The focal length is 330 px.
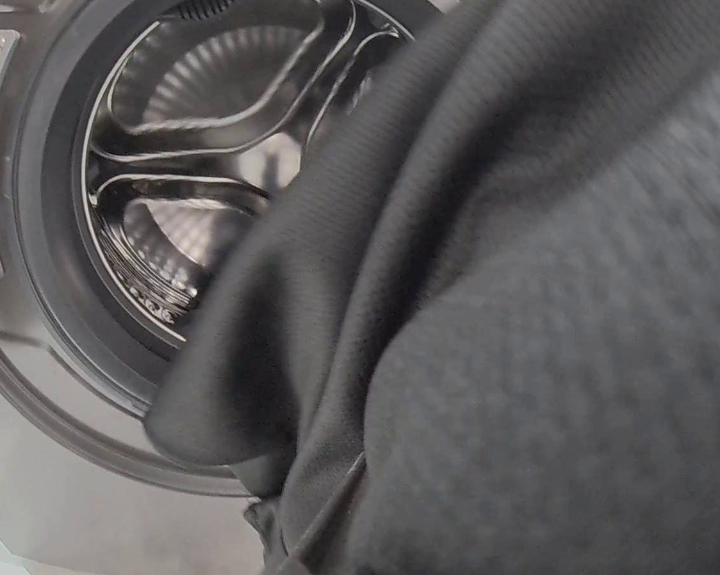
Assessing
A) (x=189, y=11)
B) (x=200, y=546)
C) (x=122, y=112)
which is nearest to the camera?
(x=189, y=11)

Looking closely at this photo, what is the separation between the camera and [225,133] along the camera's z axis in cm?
37.7

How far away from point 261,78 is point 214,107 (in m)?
0.066

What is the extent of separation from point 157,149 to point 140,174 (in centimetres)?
4.1

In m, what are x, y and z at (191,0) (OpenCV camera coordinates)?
(-0.100, -0.160, 0.140)

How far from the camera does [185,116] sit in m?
0.359

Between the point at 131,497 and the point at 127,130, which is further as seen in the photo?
the point at 127,130

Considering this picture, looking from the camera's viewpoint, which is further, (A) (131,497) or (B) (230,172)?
(B) (230,172)

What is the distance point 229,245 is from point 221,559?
1.299ft

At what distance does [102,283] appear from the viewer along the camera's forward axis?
20.5 cm

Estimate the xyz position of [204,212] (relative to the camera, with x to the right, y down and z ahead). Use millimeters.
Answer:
(-212, -100, 427)

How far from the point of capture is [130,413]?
0.193 meters

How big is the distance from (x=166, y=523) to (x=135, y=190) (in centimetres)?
38.5

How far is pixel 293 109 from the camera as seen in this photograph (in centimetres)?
38.3

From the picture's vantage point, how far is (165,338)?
244 mm

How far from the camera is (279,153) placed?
0.407m

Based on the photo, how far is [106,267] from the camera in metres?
0.215

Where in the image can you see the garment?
(653, 300)
